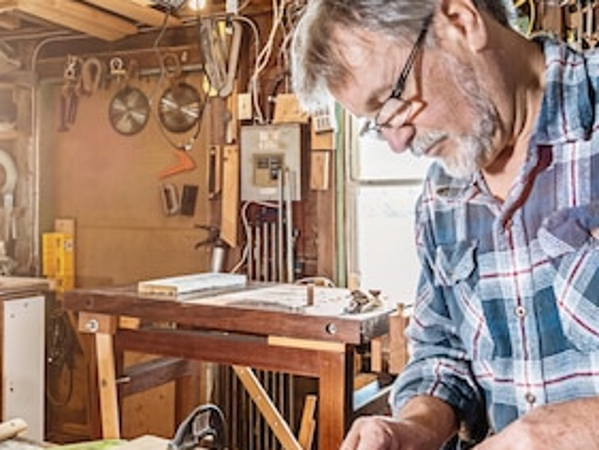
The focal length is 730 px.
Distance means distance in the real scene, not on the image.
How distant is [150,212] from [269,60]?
4.59 feet

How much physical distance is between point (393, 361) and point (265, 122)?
196 centimetres

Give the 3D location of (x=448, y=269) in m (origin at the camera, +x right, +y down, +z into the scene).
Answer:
(0.33, 0.09, 1.65)

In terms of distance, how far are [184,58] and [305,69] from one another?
146 inches

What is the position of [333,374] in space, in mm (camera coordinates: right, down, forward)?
(132, 605, 3092)

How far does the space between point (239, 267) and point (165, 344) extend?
4.77 feet

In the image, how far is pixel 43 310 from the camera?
17.2ft

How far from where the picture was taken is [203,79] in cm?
500

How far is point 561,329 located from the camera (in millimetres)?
1378

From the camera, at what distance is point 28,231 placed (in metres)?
5.57

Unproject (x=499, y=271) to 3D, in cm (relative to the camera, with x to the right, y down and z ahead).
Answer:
(39, 9, 147)

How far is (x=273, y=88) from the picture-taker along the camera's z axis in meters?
4.77

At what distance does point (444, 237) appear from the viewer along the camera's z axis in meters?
1.65

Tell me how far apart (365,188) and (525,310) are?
3265 millimetres

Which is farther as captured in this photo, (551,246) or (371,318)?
(371,318)

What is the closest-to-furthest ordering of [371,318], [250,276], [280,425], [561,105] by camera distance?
[561,105], [371,318], [280,425], [250,276]

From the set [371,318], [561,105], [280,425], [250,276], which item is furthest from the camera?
[250,276]

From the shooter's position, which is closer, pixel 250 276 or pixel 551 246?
pixel 551 246

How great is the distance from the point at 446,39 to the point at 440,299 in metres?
0.61

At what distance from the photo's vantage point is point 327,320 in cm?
304

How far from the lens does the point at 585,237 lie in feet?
4.40

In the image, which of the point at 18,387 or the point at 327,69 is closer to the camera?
the point at 327,69

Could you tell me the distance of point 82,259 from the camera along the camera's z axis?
5505 mm
